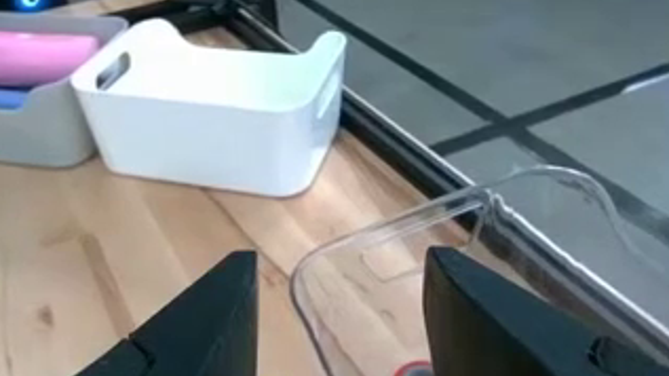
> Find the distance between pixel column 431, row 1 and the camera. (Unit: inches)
I'd estimate 118.4 inches.
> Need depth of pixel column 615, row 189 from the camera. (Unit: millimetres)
Its depth is about 1913 millimetres.
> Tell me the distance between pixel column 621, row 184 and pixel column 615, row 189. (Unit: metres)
Straight line: 0.031 metres.
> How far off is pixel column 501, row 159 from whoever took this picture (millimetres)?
Around 2025 millimetres.
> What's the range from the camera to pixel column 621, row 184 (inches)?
Roughly 76.0 inches.
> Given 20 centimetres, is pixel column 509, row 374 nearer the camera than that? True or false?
true
